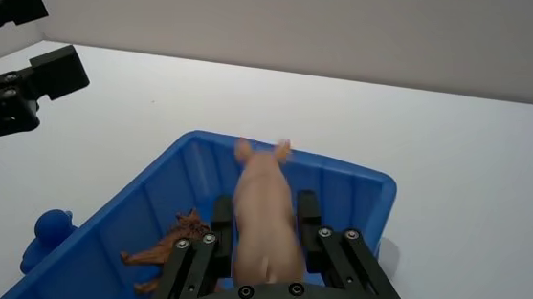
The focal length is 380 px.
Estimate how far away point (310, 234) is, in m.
0.143
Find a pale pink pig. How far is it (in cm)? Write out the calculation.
Position in the image: (264, 214)
Endpoints: (235, 211), (292, 210)
Span in the image = √((292 − 235)² + (211 − 210)²) = 57 px
Actual span ≈ 2.4 cm
Distance from the camera = focal length × actual span / span in the image = 380 × 2.4 / 57 = 16.0 cm
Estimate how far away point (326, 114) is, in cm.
45.6
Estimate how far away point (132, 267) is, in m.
0.276
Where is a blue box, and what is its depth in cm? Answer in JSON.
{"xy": [165, 185], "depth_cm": 30.0}
